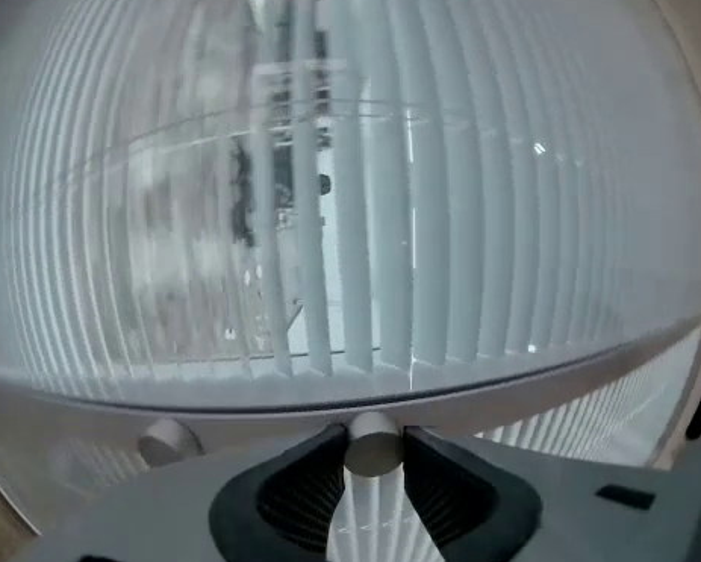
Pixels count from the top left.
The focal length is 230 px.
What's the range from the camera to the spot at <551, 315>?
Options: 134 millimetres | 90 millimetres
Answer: 134 millimetres
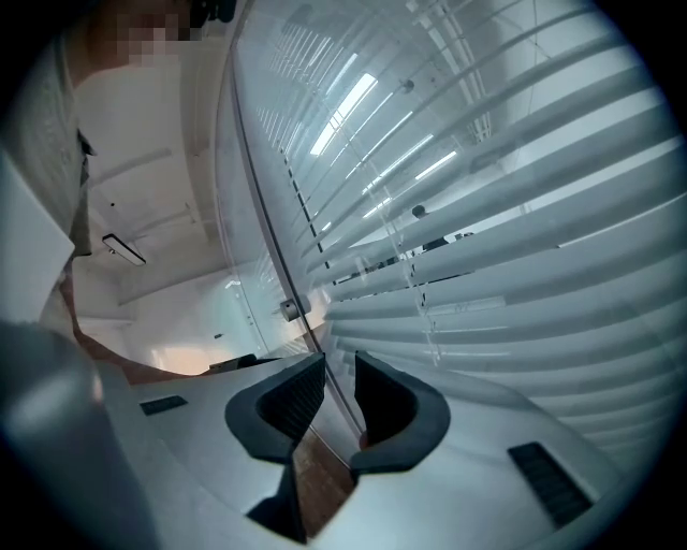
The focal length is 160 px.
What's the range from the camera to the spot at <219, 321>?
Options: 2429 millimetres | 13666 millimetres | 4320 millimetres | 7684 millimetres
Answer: 2429 millimetres
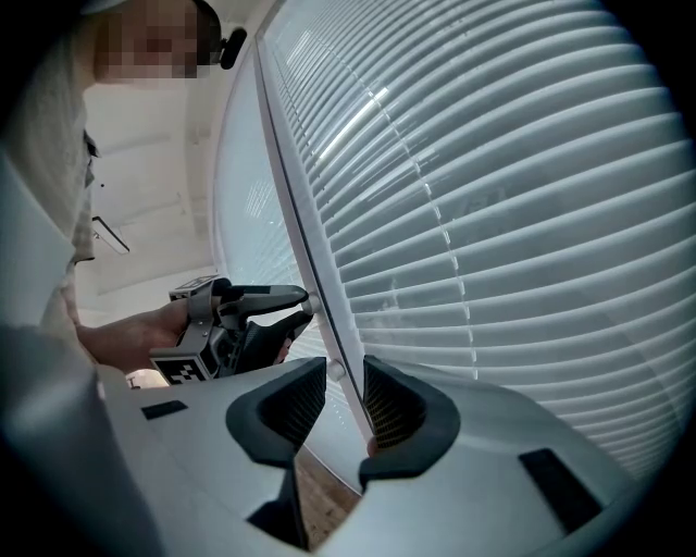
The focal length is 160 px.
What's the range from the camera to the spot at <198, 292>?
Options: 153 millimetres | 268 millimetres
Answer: 153 millimetres
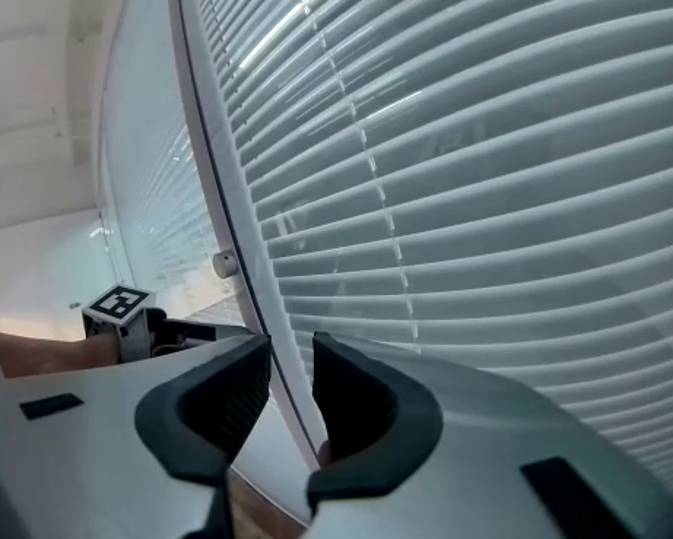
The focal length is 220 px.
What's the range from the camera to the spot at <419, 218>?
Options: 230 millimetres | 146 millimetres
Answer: 146 millimetres
